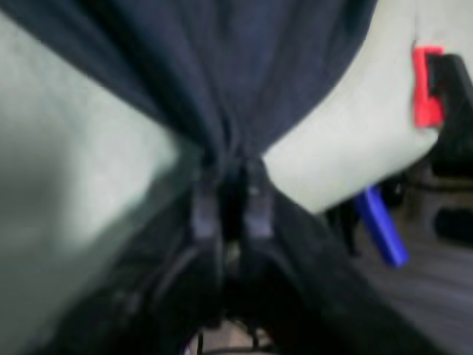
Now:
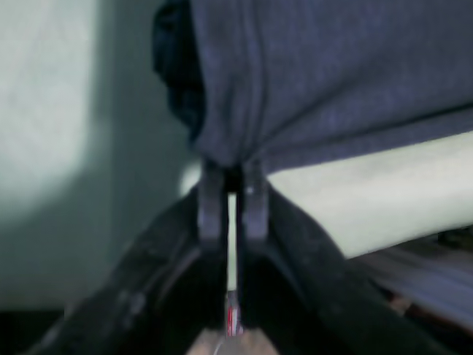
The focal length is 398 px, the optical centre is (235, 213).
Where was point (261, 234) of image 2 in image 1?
on the gripper
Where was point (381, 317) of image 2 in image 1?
on the gripper
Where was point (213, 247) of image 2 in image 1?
on the gripper
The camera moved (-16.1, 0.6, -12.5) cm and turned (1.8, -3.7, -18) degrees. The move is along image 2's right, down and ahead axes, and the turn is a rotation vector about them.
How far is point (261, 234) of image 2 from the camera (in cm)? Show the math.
In image 1: it moves with the camera, so can't triangulate
Depth by eye ≈ 8.6 cm
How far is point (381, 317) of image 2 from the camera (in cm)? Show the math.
In image 1: it moves with the camera, so can't triangulate
Depth by eye ≈ 6.4 cm
